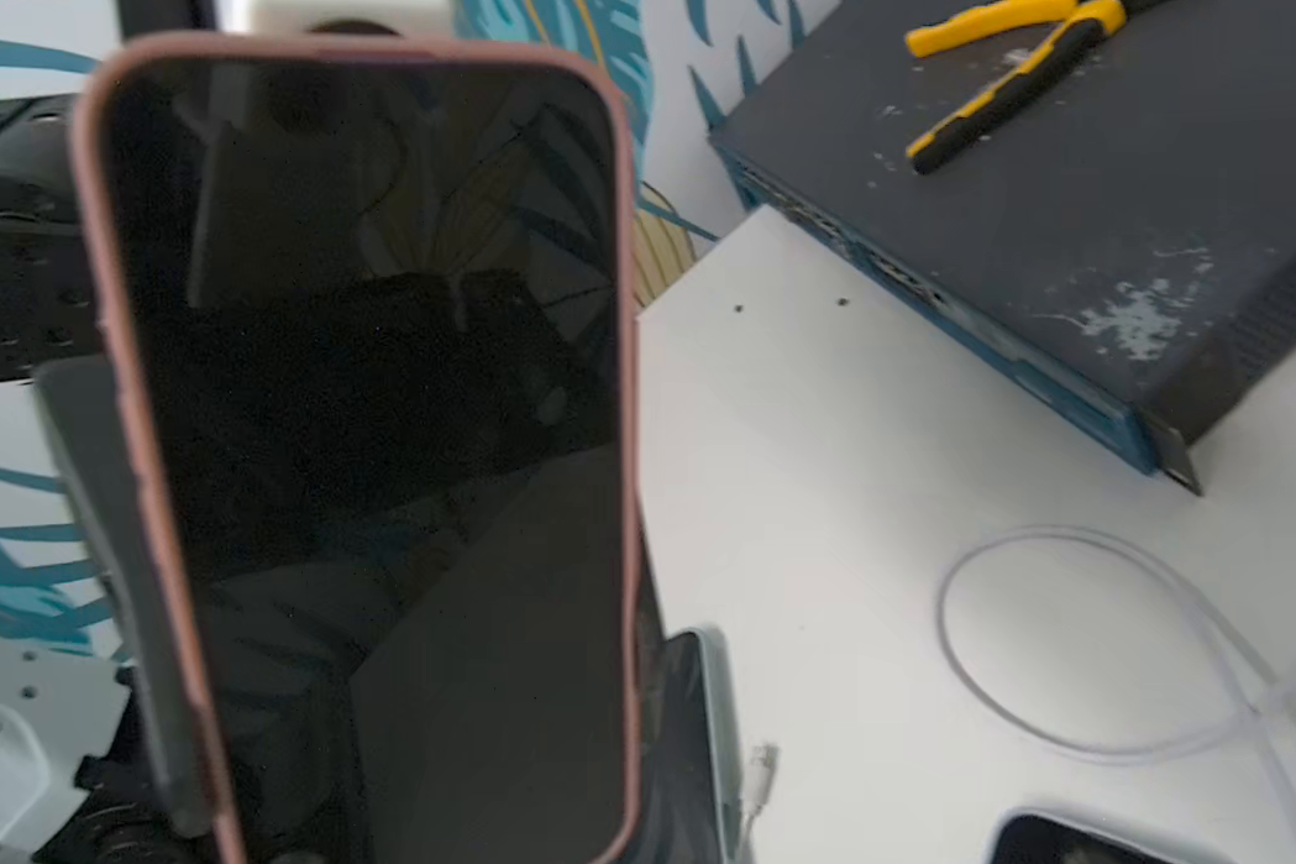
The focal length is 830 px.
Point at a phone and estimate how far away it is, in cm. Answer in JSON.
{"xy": [355, 210], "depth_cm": 11.5}
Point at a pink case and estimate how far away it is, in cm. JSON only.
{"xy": [166, 46], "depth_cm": 10.2}
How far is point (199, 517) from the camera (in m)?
0.12
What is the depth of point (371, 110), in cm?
11.2
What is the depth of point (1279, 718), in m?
0.27
